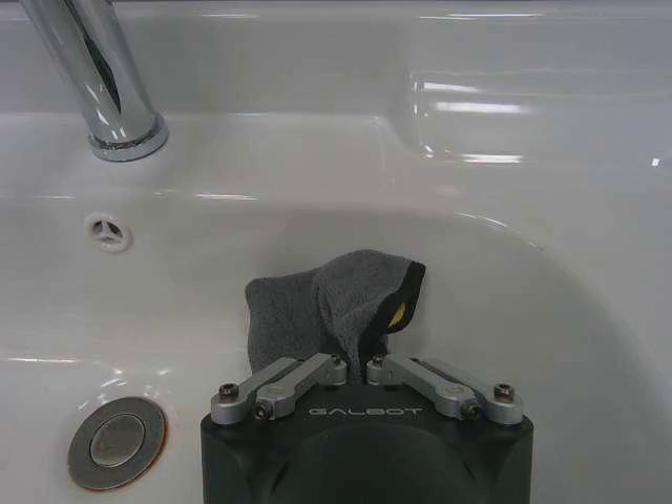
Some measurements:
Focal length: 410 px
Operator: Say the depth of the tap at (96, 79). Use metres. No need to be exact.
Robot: about 0.23 metres
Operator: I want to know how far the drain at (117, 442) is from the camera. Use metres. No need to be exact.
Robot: about 0.26 metres
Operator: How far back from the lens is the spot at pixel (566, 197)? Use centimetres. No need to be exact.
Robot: about 23 centimetres
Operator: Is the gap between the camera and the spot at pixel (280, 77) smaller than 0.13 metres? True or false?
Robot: false
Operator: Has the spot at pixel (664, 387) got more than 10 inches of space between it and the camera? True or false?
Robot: false
